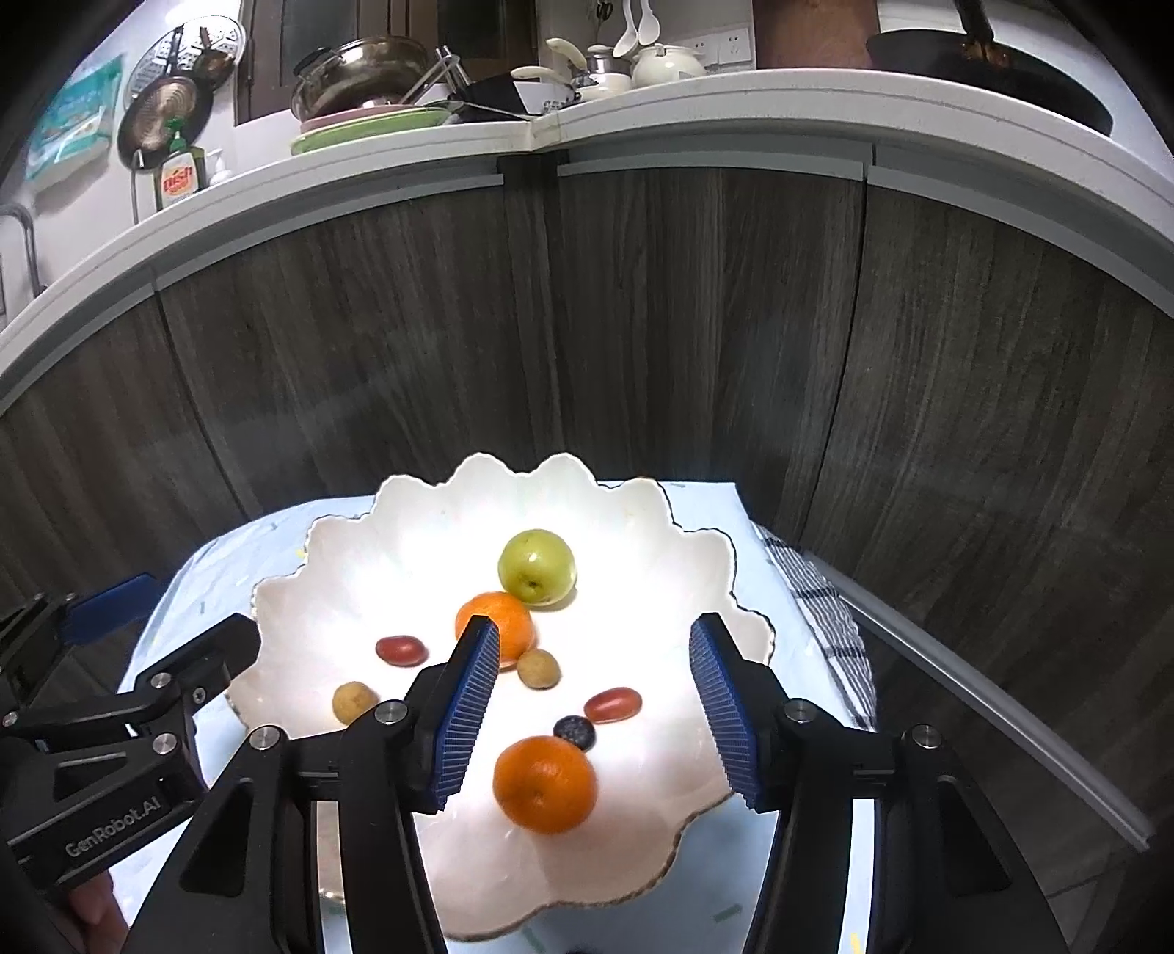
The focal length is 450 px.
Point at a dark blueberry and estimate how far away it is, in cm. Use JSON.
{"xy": [574, 731], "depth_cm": 20.4}
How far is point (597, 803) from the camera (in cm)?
18.0
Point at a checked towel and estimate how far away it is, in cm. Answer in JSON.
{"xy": [830, 624], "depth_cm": 26.1}
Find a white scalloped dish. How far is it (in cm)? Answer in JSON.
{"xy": [646, 558], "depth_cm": 27.0}
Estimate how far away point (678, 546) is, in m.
0.256
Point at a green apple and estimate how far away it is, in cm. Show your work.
Pixel: (536, 567)
Edge pixels: (530, 529), (542, 607)
Size in the image = √((542 - 530)² + (607 - 529)²) = 79 px
Actual size ≈ 4.7 cm
Depth = focal length × actual size / size in the image = 450 × 4.7 / 79 = 26.8 cm
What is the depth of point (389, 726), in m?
0.070
